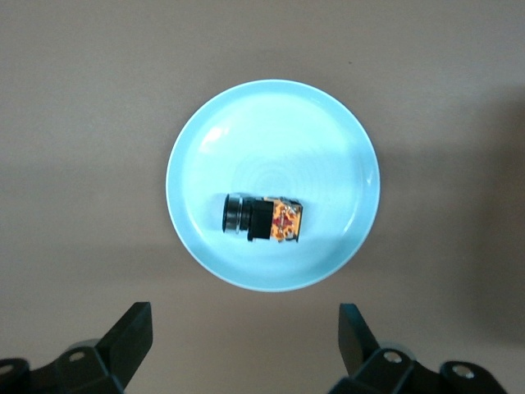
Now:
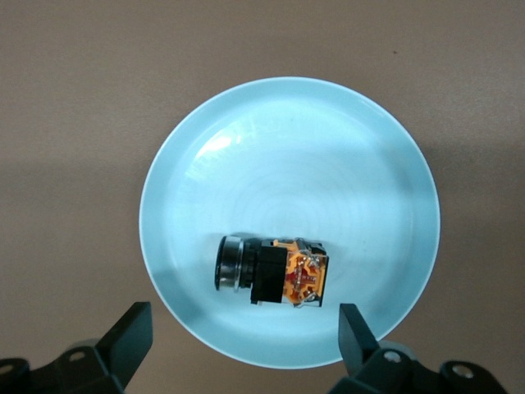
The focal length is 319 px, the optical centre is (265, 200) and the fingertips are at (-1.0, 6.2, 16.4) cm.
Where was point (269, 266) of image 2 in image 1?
[261, 213]
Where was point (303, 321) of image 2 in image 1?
[285, 253]
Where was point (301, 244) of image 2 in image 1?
[283, 199]
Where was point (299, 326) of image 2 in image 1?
[282, 259]
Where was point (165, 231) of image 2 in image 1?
[183, 192]
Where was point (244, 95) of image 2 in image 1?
[243, 92]
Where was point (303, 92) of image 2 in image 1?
[286, 90]
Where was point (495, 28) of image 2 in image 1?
[418, 48]
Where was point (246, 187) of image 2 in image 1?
[244, 159]
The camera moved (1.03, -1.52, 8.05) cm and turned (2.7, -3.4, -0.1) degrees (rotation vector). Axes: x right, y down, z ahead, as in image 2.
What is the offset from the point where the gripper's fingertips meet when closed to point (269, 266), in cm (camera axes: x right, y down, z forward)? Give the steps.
In image 1: (261, 213)
Lens distortion: small
With the camera's turn undone = (261, 213) rotated by (-2.7, 3.4, 0.1) degrees = (280, 228)
Disparity in y = 228 - 266 = -38 px
Pixels from centre = 228 - 200 = 28 px
Depth = (focal length * move down - pixels from centre * move ahead) / disparity = (319 * (-1.52) - 28 * 8.05) / (-38) = (-484.88 - 225.4) / (-38) = -710.28 / (-38) = 18.7 cm
Right of the camera = (x - centre x) * depth / focal length = (269 - 265) * 18.7 / 319 = 0.2 cm
Down from the camera = (y - centre y) * depth / focal length = (266 - 200) * 18.7 / 319 = 3.9 cm
From the fingertips = (right, down, depth) - fingertips = (0.2, 3.9, 18.7) - (-1.0, 6.2, 16.4) = (1.2, -2.3, 2.3) cm
Is that point where the fingertips would close? no
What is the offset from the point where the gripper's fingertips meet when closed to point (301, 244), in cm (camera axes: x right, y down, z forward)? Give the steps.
In image 1: (283, 199)
Lens distortion: small
With the camera's turn undone = (283, 199) rotated by (-2.7, 3.4, 0.1) degrees = (302, 214)
Disparity in y = 214 - 244 = -30 px
Pixels from centre = 214 - 200 = 14 px
Depth = (focal length * move down - pixels from centre * move ahead) / disparity = (319 * (-1.52) - 14 * 8.05) / (-30) = (-484.88 - 112.7) / (-30) = -597.58 / (-30) = 19.9 cm
Right of the camera = (x - centre x) * depth / focal length = (301 - 265) * 19.9 / 319 = 2.2 cm
Down from the camera = (y - centre y) * depth / focal length = (244 - 200) * 19.9 / 319 = 2.7 cm
From the fingertips = (right, down, depth) - fingertips = (2.2, 2.7, 19.9) - (-1.0, 6.2, 16.4) = (3.2, -3.5, 3.5) cm
Is that point where the fingertips would close? no
